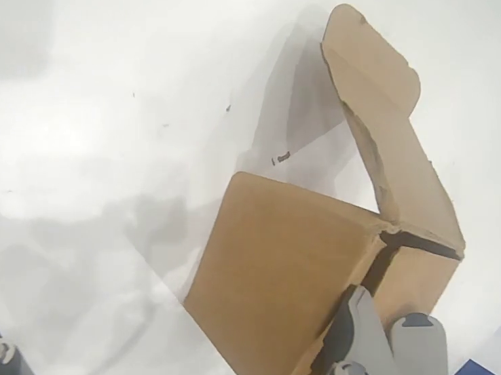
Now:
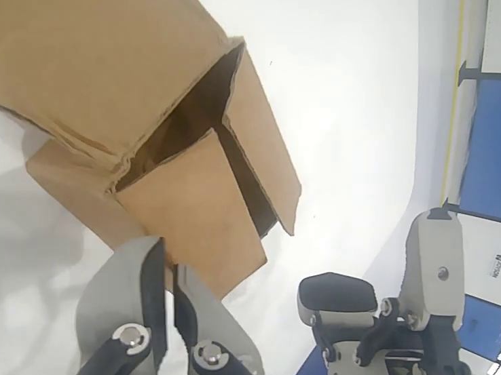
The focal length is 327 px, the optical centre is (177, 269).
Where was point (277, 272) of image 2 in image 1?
hidden
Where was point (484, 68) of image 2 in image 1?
out of view
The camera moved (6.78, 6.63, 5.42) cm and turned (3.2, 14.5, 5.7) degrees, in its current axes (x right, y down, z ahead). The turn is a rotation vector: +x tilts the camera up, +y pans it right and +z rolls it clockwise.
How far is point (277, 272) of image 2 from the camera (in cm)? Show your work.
In image 1: hidden, so can't triangulate
Estimated depth ≈ 34.8 cm
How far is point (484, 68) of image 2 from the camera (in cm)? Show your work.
In image 1: out of view, so can't triangulate
Estimated depth ≈ 218.4 cm
